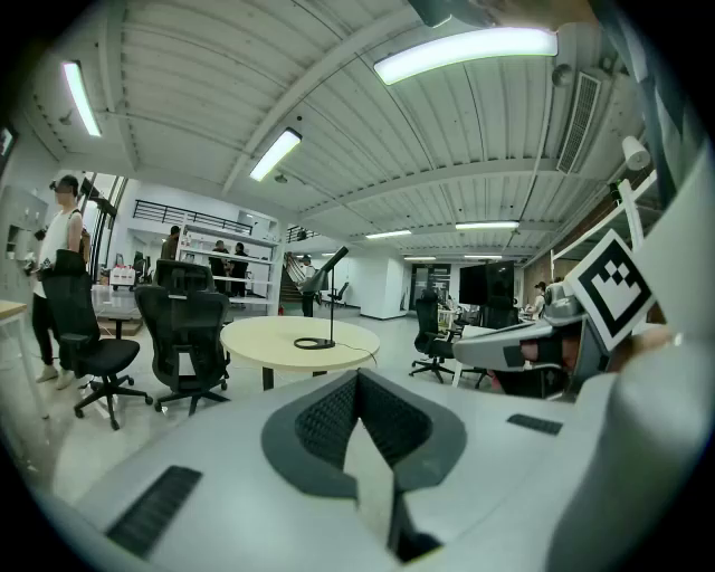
How far into the scene is point x=272, y=181, counting from the camera in m?
Answer:
2.76
Can you tell how far point x=259, y=207 is from the camera in m?
Answer:
3.45
Any idea how far point x=289, y=149 is from point x=361, y=312 in m?
Answer:
5.39
Which is nearer in depth, point x=366, y=180 or point x=361, y=312?
Answer:
point x=366, y=180
